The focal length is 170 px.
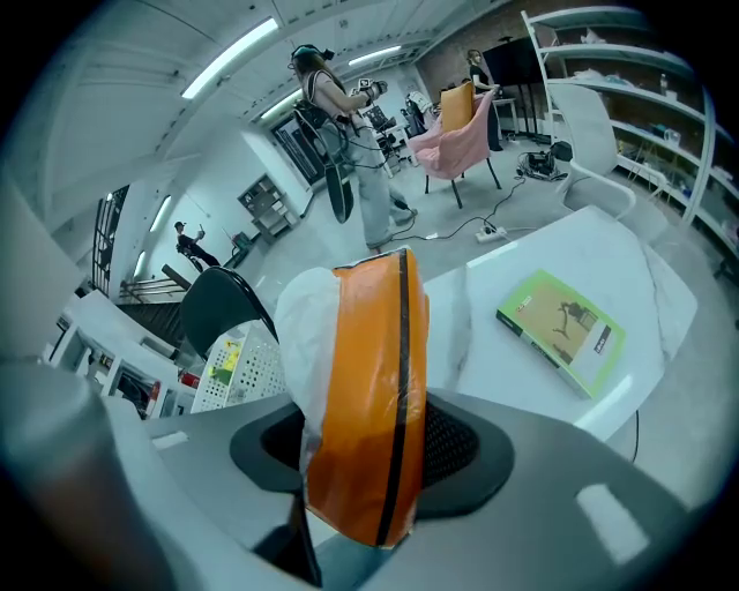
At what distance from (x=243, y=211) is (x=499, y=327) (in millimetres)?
4717

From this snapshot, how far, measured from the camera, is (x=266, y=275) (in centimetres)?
255.9

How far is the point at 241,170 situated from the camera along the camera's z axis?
261.5cm

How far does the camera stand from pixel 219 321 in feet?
1.424

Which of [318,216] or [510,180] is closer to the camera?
[510,180]

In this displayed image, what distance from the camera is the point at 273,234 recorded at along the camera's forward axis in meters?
3.671

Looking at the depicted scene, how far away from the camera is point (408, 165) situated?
2.719 meters

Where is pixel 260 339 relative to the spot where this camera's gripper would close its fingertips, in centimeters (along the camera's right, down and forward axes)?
(-27.5, 4.9, 29.5)

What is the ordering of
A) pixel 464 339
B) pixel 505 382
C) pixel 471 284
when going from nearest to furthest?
1. pixel 505 382
2. pixel 464 339
3. pixel 471 284

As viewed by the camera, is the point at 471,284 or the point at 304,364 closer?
the point at 304,364

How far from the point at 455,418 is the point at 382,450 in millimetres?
35

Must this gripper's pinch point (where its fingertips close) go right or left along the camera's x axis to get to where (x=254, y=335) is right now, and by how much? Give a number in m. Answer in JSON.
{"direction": "left", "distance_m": 0.283}

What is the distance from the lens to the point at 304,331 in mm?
80

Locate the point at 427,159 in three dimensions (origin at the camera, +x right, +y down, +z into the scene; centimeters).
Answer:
(51.3, -123.6, 124.2)

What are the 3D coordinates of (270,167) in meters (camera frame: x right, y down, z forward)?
(-2.111, -2.841, 2.900)

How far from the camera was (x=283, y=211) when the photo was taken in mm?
3172

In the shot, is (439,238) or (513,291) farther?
(439,238)

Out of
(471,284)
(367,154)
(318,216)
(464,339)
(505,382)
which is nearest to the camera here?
(505,382)

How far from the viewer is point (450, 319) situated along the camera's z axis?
1.229 ft

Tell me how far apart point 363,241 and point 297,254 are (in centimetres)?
120.2

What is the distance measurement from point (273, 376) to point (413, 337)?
0.468m

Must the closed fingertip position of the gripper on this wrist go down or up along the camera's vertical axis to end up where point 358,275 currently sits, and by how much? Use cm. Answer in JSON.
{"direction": "up", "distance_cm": 6.6}

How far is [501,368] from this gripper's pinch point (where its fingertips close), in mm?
311

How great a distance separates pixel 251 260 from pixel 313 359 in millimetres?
3747

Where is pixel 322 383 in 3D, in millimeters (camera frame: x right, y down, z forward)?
(-20, 35, 68)

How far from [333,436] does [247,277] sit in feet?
11.307

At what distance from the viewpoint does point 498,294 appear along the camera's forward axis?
34.9 cm
